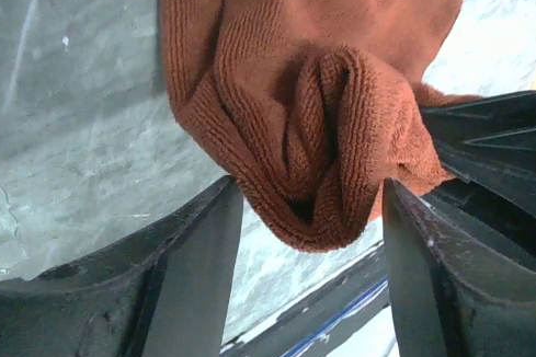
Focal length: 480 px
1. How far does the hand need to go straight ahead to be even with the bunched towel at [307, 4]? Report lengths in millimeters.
approx. 65 millimeters
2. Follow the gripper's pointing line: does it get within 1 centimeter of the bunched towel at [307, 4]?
no
